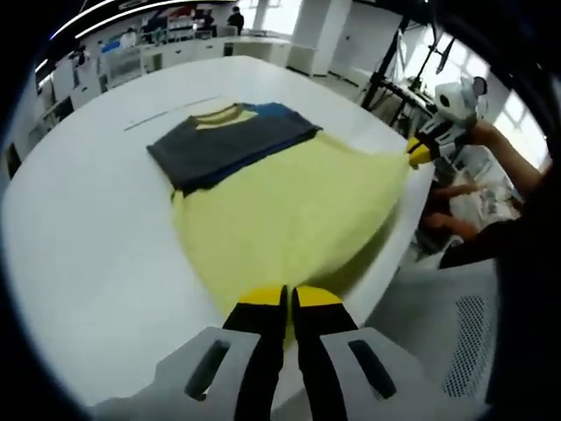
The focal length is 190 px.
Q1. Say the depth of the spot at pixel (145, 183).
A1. approx. 8.8 inches

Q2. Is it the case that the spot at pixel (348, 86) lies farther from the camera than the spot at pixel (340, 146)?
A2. yep

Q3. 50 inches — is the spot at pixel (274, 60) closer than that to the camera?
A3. nope

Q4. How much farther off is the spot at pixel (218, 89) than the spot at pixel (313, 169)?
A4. approx. 6.4 inches

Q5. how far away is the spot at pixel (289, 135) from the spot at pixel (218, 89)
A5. approx. 12.9 inches

